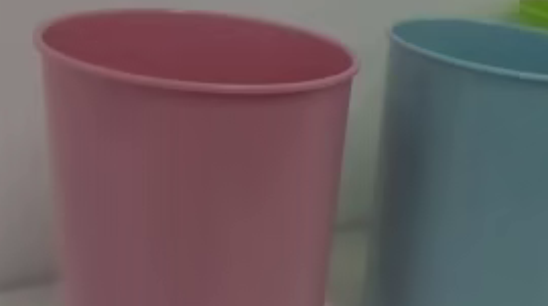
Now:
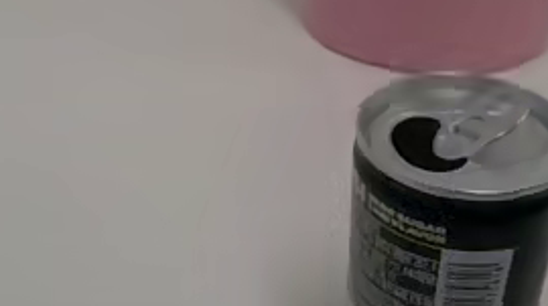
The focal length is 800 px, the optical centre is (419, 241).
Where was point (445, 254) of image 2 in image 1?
out of view
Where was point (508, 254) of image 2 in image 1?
out of view
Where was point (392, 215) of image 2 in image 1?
out of view
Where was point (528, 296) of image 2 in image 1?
out of view
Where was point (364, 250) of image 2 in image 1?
out of view
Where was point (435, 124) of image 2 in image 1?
out of view
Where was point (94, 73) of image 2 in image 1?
out of view
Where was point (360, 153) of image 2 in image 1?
out of view
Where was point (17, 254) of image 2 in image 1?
out of view
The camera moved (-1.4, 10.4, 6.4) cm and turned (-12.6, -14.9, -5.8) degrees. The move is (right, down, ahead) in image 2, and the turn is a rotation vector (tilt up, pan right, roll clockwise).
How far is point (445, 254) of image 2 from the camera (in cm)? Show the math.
In image 1: out of view, so can't triangulate
Depth by eye ≈ 17.7 cm
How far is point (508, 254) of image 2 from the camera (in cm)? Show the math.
In image 1: out of view, so can't triangulate
Depth by eye ≈ 17.9 cm
